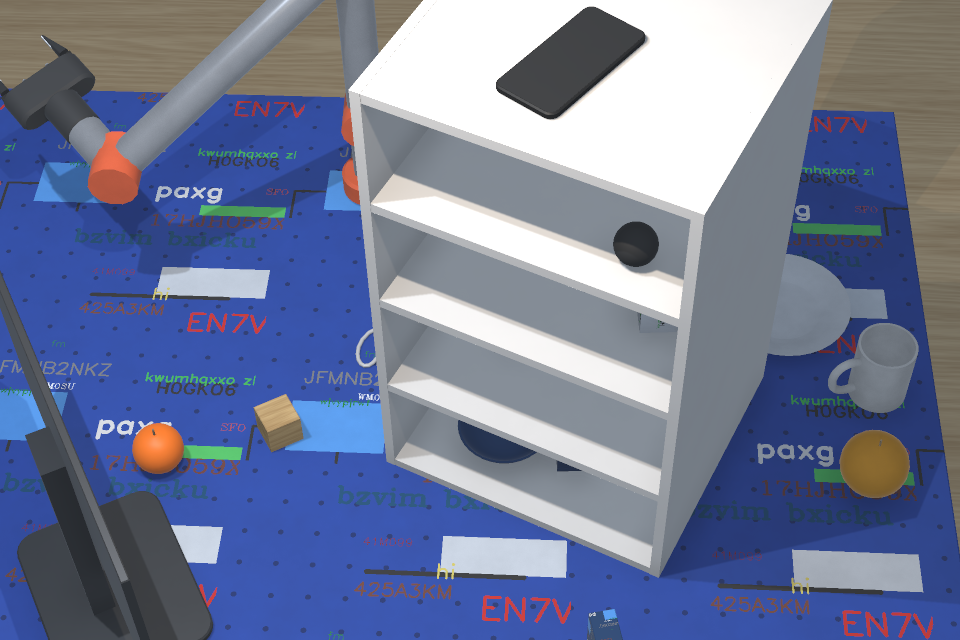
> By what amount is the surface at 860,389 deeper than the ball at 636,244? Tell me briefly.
It's 0.45m farther away.
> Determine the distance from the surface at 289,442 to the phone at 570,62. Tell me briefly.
Somewhere around 0.67m.
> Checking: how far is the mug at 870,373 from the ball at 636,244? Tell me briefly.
About 0.54m.
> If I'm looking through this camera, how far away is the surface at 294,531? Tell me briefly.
Estimated at 1.92m.
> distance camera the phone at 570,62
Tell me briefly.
It's roughly 1.53m from the lens.
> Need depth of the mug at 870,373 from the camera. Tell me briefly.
Estimated at 1.97m.
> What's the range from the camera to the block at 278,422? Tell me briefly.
About 1.96m from the camera.
